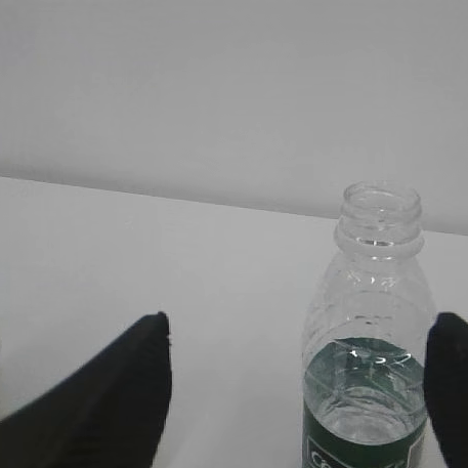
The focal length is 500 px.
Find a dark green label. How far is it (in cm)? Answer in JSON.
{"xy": [336, 465], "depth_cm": 21.0}
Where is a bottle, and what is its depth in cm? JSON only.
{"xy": [371, 316], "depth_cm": 19.1}
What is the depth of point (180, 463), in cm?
27.7
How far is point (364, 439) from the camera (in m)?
0.20
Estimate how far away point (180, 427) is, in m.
0.30
